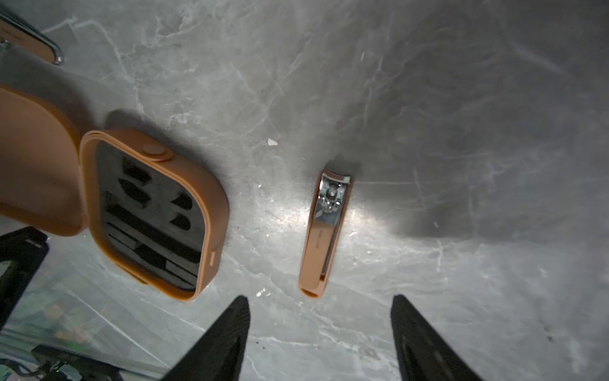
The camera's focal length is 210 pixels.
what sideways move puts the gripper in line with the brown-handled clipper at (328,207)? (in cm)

From here, 1.0 cm to the right.

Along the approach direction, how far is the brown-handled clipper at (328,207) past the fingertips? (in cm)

4.7 cm forward.

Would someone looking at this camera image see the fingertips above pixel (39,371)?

Yes.

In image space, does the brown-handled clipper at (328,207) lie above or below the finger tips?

The brown-handled clipper at (328,207) appears above the finger tips in the picture.

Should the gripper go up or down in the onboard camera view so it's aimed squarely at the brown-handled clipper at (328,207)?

Camera frame says up.

